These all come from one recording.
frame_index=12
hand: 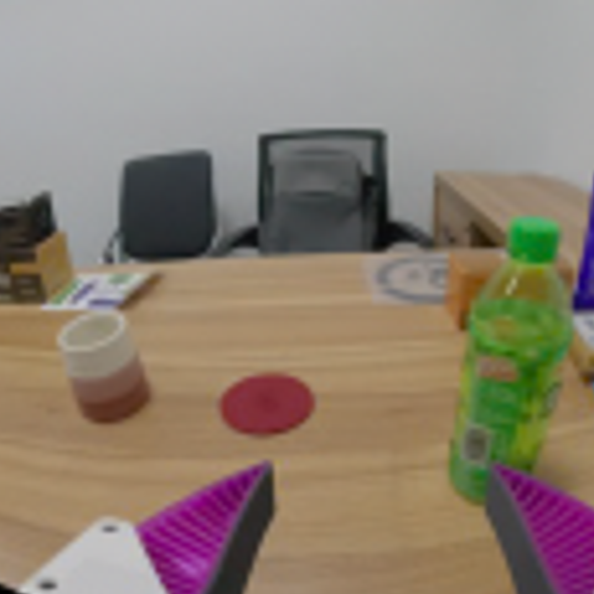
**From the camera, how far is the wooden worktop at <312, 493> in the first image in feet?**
The camera sees the wooden worktop at <312, 493> in the first image at a depth of 1.0 ft.

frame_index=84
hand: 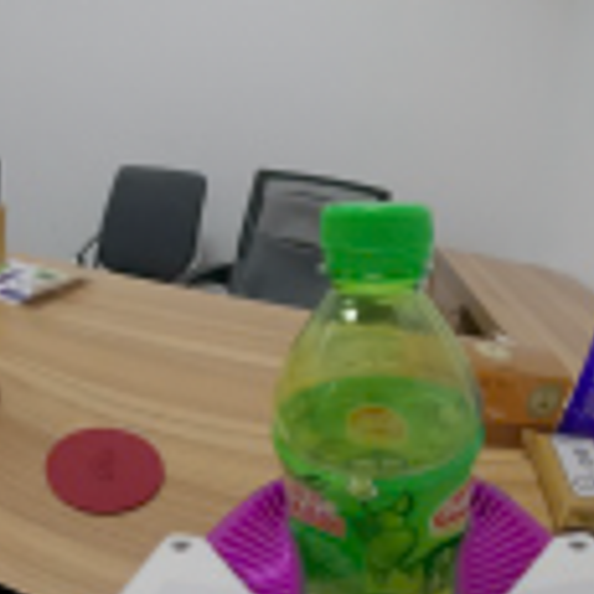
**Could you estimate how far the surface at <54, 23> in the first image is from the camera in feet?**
The range from the camera to the surface at <54, 23> in the first image is 4.9 ft.

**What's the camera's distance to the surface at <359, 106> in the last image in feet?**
The surface at <359, 106> in the last image appears at a camera distance of 5.0 ft.

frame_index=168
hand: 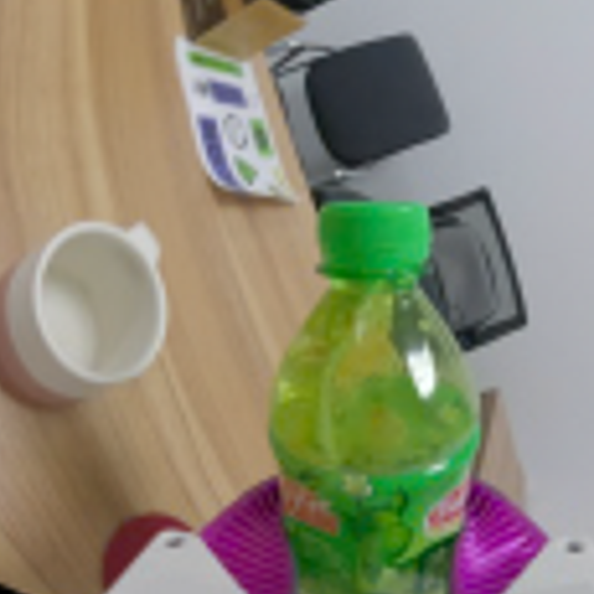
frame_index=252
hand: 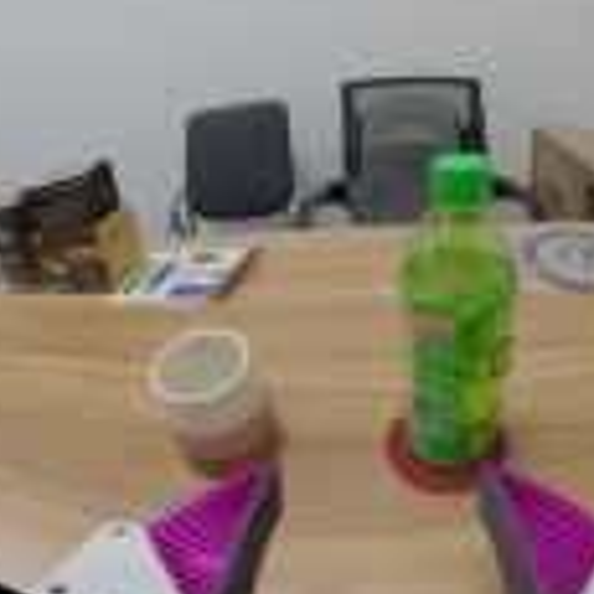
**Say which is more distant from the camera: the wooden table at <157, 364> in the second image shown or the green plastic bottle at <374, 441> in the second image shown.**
Checking the wooden table at <157, 364> in the second image shown against the green plastic bottle at <374, 441> in the second image shown, the farther from the camera turns out to be the wooden table.

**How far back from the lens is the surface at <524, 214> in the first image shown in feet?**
Measured from the camera, the surface at <524, 214> in the first image shown is 3.1 ft away.

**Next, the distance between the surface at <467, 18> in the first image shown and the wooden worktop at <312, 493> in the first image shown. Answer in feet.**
As the crow flies, the surface at <467, 18> in the first image shown to the wooden worktop at <312, 493> in the first image shown is 5.9 ft.

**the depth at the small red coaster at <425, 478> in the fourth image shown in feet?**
In camera coordinates, the small red coaster at <425, 478> in the fourth image shown has a depth of 0.9 ft.

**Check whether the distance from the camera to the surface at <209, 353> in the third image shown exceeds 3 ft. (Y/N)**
N.

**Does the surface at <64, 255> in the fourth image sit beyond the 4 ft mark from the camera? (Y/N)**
N.

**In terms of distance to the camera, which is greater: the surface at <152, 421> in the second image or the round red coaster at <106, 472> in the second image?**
As for the surface at <152, 421> in the second image and the round red coaster at <106, 472> in the second image, the farther away is the surface at <152, 421> in the second image.

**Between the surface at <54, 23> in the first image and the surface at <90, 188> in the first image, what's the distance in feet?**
Taking depth into account, the surface at <54, 23> in the first image and the surface at <90, 188> in the first image are 2.7 ft apart.

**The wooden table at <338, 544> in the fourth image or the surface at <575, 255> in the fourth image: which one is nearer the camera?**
The nearer to the camera, of the wooden table at <338, 544> in the fourth image and the surface at <575, 255> in the fourth image, is the wooden table at <338, 544> in the fourth image.

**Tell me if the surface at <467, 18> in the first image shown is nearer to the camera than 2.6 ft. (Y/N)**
N.

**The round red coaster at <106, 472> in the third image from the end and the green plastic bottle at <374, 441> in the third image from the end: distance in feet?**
The round red coaster at <106, 472> in the third image from the end and the green plastic bottle at <374, 441> in the third image from the end are 0.8 ft apart.

